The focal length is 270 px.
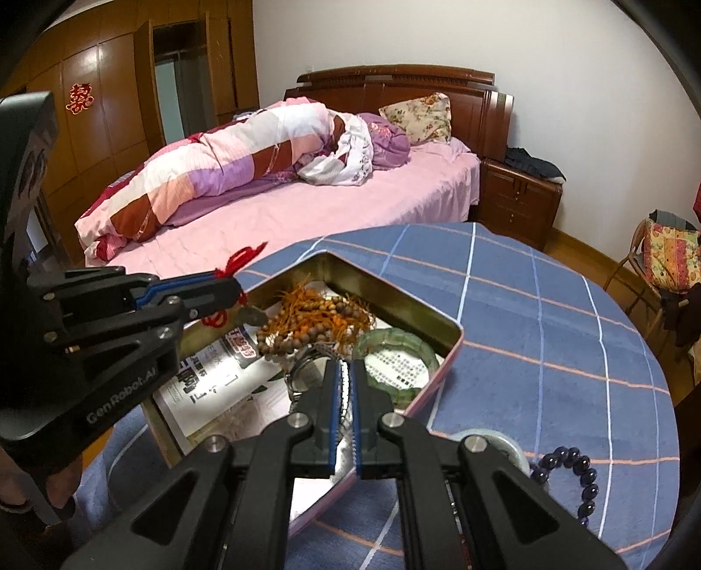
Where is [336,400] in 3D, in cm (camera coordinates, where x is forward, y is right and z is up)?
(9.2, -0.2, -3.6)

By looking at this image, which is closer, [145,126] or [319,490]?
[319,490]

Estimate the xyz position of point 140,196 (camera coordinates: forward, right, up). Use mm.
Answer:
(637, -647, 333)

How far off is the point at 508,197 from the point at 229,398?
1.701 m

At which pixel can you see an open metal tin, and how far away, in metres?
(394, 303), 0.215 metres

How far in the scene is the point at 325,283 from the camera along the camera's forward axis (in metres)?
0.269

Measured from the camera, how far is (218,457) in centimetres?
6.0

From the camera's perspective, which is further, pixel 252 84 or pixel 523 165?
pixel 252 84

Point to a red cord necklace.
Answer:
[239, 259]

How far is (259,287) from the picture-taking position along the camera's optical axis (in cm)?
20.8

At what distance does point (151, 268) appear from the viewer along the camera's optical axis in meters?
0.586

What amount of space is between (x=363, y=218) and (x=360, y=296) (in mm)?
518

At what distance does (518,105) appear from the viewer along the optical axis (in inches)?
44.90

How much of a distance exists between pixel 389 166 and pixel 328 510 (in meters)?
1.203

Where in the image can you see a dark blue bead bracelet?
(574, 478)

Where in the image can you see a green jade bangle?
(397, 366)

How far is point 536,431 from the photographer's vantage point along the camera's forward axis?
0.487 feet

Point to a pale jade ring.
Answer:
(495,443)

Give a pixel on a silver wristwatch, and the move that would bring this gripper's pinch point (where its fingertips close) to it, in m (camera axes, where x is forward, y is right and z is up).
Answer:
(302, 377), offset (0.007, -0.021, -0.004)

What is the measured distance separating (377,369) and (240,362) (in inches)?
4.32

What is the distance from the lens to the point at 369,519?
4.81 inches

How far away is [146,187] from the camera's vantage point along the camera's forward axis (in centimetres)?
64.6

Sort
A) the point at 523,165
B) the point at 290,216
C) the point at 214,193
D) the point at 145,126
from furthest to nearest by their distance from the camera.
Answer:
the point at 145,126, the point at 523,165, the point at 214,193, the point at 290,216
